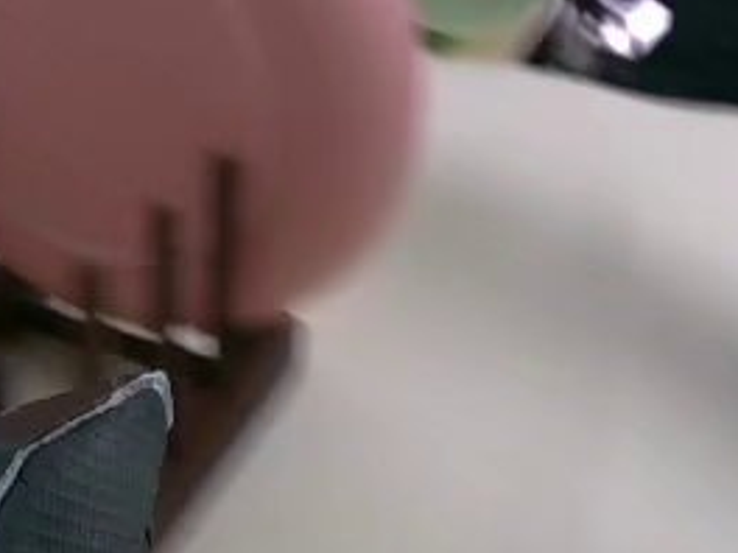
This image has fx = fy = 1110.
Q1. 20 cm — is pixel (9,506) closer than that to the camera? Write 1 for yes and 0 for no.
A1. 1

Q2. closer to camera: pixel (40,283) or pixel (345,149)?
A2. pixel (345,149)

Q3. How far does pixel (412,60) lie from the point of view of this shot, in centimeters? Leave out the unit.
A3. 26.4

Q4. Quick check: how far is pixel (261,397) from pixel (74,414), in centimeters? Leave out the unit.
A4. 24.6

Q5. How far is pixel (34,9) from me, looking through this camera, in centimeters? Leave out the unit.
A5. 27.0

Q6. Based on this photo, what's the distance between pixel (40,283) and pixel (412,60), in centimeters? Leave out the unit.
A6. 12.3

